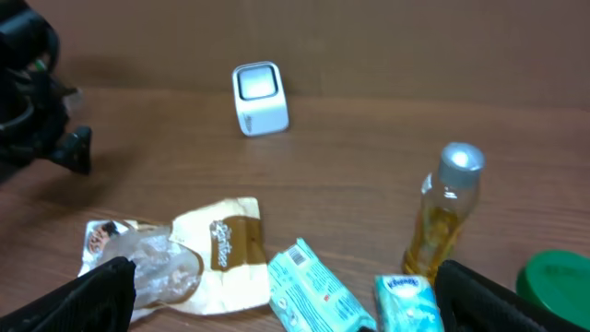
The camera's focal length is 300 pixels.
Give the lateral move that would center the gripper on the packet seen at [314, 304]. Just about 21mm right.
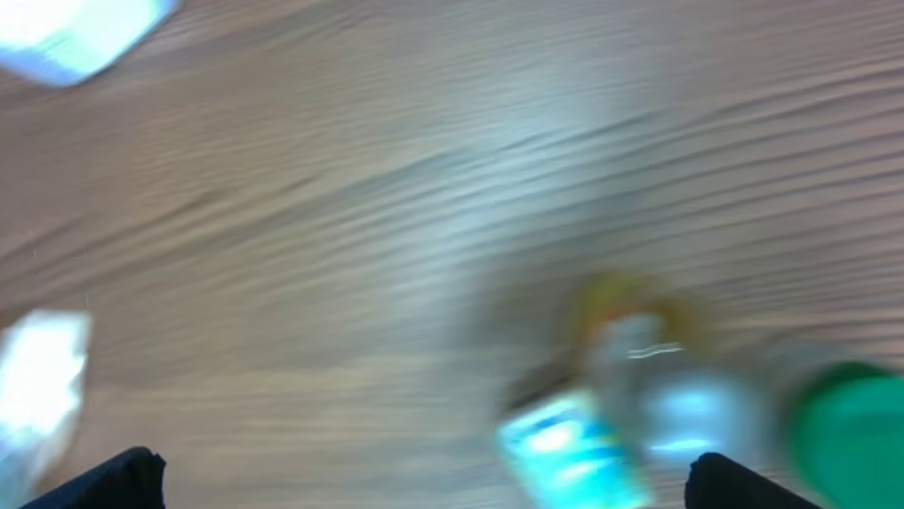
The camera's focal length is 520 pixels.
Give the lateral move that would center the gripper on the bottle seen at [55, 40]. Just about 222mm left.
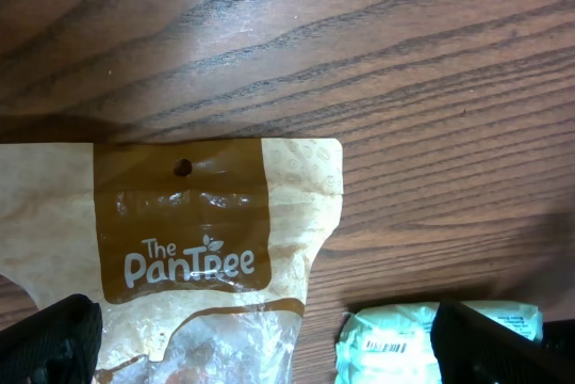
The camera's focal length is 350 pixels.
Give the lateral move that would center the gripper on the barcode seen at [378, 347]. Just about 77mm right.
